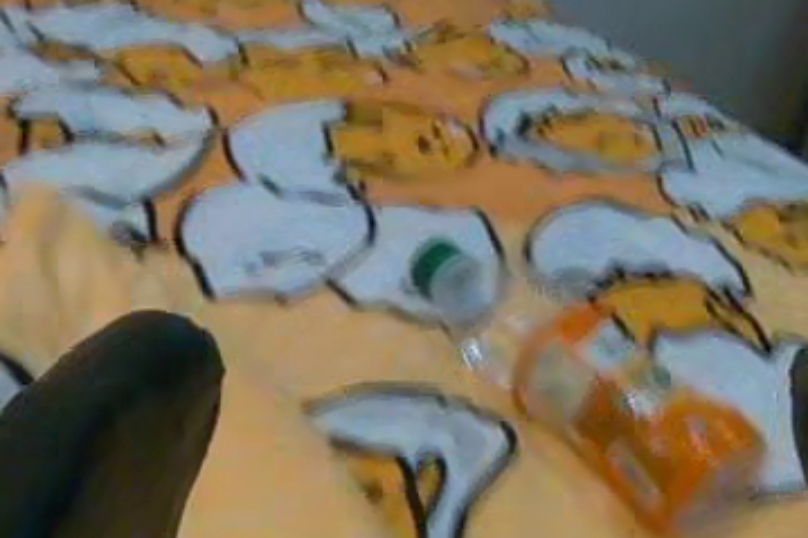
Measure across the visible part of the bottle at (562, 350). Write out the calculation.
True size ≈ 18.3 cm
Edge pixels: (444, 241), (732, 506)
Size in pixels = √((732 - 444)² + (506 - 241)²) = 391 px
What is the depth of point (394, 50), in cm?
87.9
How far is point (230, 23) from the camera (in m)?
0.883
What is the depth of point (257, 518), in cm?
25.8
